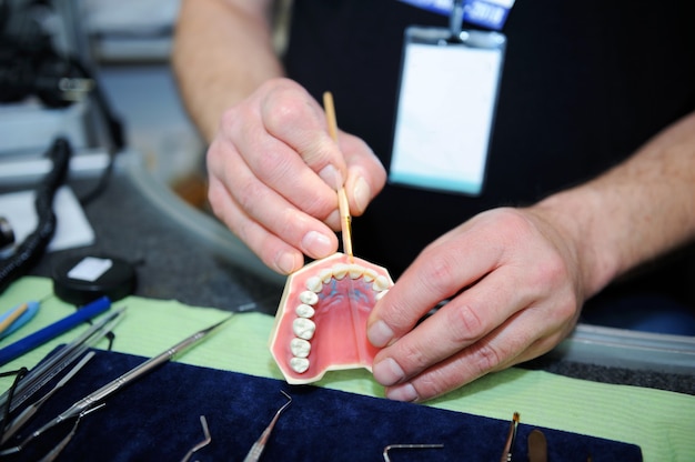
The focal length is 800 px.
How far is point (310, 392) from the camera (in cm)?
44.2
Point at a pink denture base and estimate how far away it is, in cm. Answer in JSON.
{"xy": [330, 314], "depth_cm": 45.5}
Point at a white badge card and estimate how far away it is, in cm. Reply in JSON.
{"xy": [446, 109], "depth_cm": 56.2}
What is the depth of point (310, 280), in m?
0.436
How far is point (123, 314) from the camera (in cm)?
50.2
